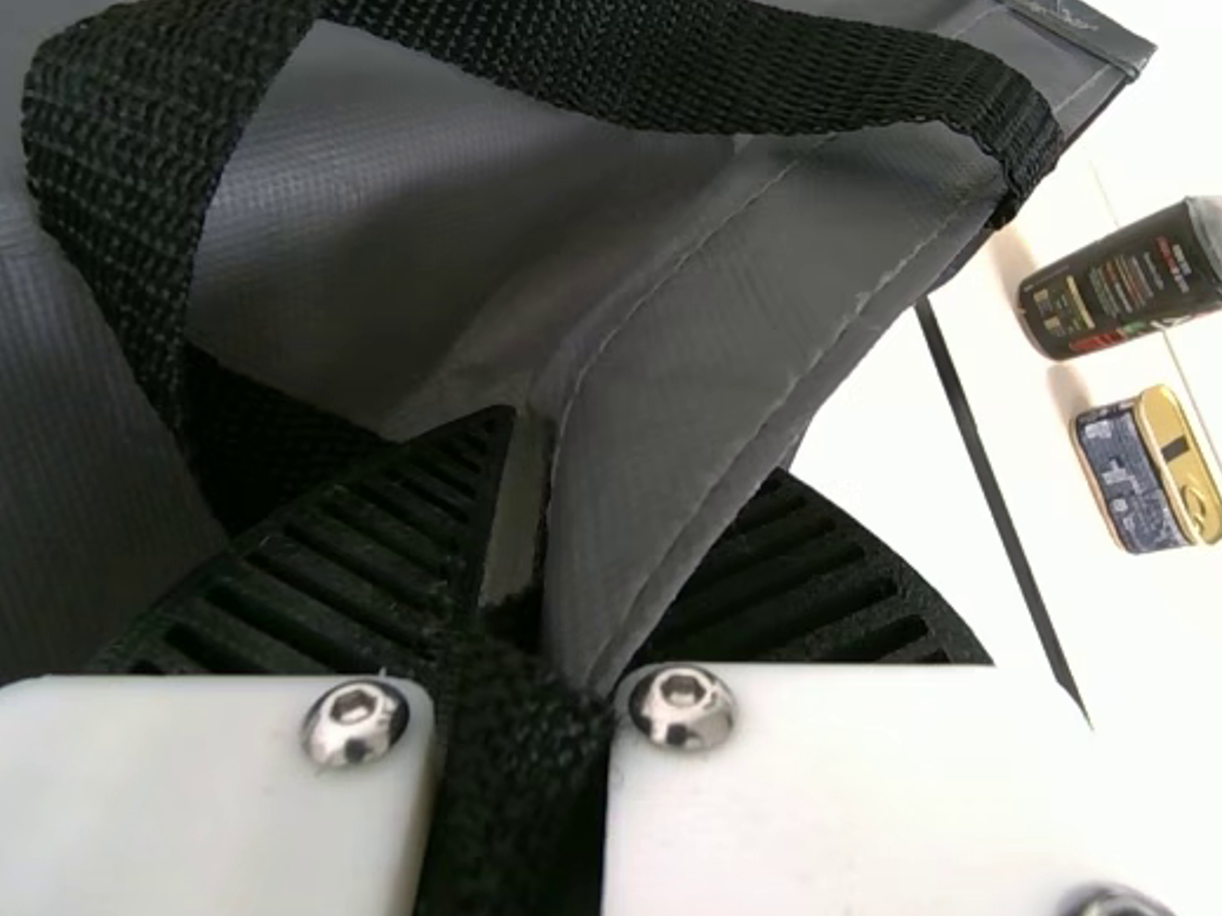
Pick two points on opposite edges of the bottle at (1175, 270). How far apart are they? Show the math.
Actual size: about 6.9 cm
Opposite edges: (1156, 215), (1192, 317)
Size in pixels = sqrt((1192 - 1156)^2 + (317 - 215)^2) = 108 px
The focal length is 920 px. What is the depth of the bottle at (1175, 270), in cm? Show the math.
Distance from the camera = focal length * actual size / size in pixels = 920 * 6.9 / 108 = 58.8 cm
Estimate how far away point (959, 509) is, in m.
0.49
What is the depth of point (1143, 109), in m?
0.72
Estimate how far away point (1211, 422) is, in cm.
70.5
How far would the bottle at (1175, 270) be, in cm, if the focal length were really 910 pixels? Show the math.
Distance from the camera = focal length * actual size / size in pixels = 910 * 6.9 / 108 = 58.1 cm
